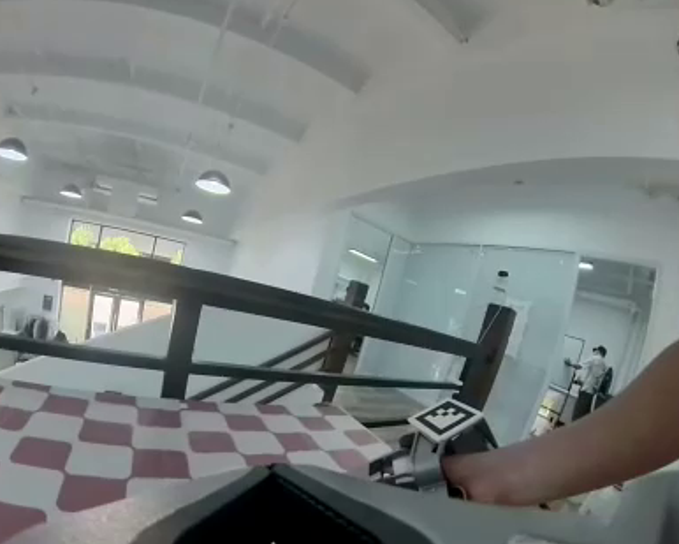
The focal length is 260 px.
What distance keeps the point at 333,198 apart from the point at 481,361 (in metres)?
2.58

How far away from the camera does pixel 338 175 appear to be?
3.49 meters

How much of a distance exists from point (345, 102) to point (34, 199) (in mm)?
6918

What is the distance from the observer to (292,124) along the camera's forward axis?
4.51 meters

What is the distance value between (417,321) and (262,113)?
4.28 meters

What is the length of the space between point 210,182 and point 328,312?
12.298ft

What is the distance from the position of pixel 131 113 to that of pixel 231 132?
183.5 cm

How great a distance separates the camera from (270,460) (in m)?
0.38

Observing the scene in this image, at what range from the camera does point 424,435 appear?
0.26 meters

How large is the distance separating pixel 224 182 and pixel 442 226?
136.49 inches

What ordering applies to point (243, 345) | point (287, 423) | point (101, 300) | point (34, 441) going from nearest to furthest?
point (34, 441) → point (287, 423) → point (243, 345) → point (101, 300)

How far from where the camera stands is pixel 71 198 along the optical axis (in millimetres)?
4378

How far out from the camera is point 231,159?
527.3cm

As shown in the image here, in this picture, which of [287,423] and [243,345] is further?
[243,345]

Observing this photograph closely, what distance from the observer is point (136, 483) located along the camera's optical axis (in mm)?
206

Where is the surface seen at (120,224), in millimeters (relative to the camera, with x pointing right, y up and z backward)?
(-4973, 1436, -5051)

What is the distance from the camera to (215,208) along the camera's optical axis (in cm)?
609.0

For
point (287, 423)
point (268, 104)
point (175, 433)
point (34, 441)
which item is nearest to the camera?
point (34, 441)

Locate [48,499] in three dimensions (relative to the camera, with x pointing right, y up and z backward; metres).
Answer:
(-0.318, -0.242, -0.108)

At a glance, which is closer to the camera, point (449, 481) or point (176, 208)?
point (449, 481)

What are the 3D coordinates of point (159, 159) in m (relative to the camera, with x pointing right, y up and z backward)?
(-3.672, 2.688, -4.960)

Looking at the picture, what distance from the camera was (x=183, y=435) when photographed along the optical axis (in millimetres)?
352

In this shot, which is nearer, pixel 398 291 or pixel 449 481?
pixel 449 481
